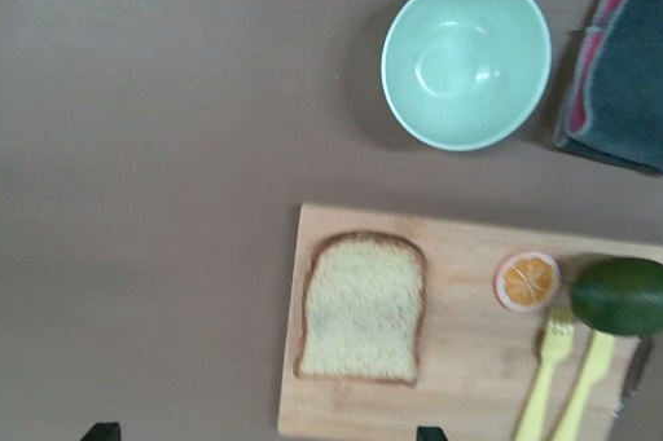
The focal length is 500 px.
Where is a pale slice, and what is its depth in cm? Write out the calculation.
Location: (364, 294)
Opposite edges: (303, 300), (422, 312)
Size in pixels = √((422 − 303)² + (312 − 300)²) = 120 px
Actual size ≈ 10.8 cm
Depth = focal length × actual size / size in pixels = 500 × 10.8 / 120 = 45.0 cm
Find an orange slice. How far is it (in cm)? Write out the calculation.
Location: (526, 281)
Opposite edges: (494, 281), (558, 281)
Size in pixels = 558 − 494 = 64 px
Actual size ≈ 5.7 cm
Depth = focal length × actual size / size in pixels = 500 × 5.7 / 64 = 44.5 cm
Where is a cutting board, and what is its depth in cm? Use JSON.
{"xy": [477, 348], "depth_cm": 47.0}
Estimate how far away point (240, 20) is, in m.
0.401
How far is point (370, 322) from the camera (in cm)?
46.3
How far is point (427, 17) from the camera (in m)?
0.367
